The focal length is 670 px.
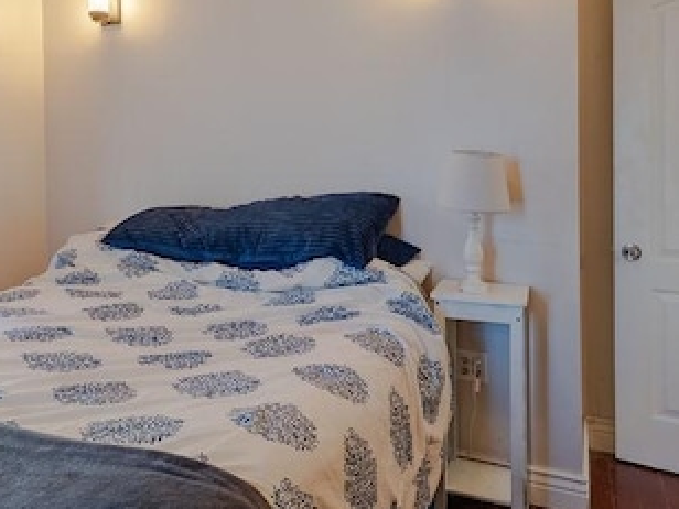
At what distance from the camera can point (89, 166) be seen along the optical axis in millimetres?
3147

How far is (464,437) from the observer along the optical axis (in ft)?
8.58

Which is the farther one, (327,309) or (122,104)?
(122,104)

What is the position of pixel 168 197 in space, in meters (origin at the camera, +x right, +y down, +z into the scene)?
(-0.79, -0.27, 2.98)

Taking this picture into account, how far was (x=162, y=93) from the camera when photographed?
292 cm

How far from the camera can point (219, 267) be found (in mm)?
2425

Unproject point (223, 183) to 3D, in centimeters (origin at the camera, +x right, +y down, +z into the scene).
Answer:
(-51, -31, 285)

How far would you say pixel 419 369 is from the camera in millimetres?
1895

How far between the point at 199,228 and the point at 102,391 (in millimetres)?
1172

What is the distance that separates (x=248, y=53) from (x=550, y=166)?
1270mm

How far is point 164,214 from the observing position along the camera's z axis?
2.64 metres

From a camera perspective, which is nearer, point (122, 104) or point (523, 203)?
point (523, 203)

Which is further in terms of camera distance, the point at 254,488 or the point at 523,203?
the point at 523,203

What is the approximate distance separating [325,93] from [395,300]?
96 cm

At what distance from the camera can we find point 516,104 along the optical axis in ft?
7.75

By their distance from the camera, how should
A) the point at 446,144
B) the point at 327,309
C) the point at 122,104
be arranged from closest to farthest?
1. the point at 327,309
2. the point at 446,144
3. the point at 122,104

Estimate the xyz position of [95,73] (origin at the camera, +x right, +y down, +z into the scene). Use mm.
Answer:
(-1182, -875, 3039)

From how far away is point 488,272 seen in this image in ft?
8.14

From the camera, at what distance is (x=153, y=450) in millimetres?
1068

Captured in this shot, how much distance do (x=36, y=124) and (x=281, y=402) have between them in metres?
2.51

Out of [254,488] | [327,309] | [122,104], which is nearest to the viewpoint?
[254,488]

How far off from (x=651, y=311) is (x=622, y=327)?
12cm

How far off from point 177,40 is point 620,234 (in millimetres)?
1979
